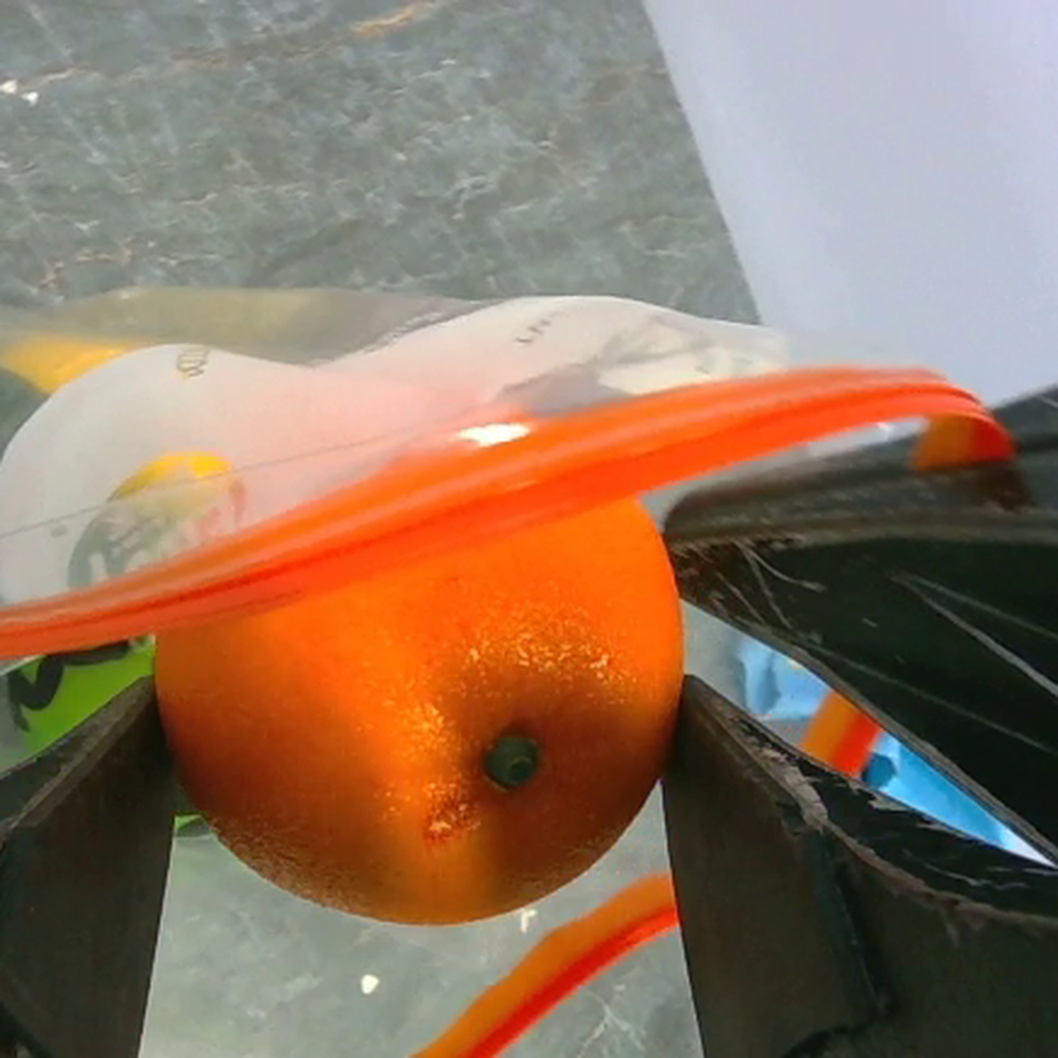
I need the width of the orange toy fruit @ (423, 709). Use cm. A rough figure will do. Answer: Looks like 6 centimetres.
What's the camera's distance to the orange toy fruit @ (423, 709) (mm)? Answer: Its depth is about 108 millimetres.
